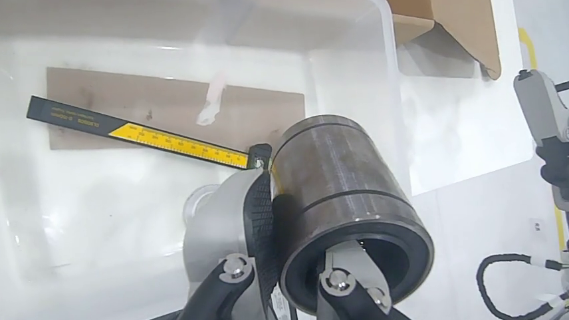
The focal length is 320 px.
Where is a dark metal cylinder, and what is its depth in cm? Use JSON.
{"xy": [343, 190], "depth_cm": 11.1}
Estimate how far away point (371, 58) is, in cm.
26.7
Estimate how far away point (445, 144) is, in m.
0.44
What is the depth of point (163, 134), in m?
0.25
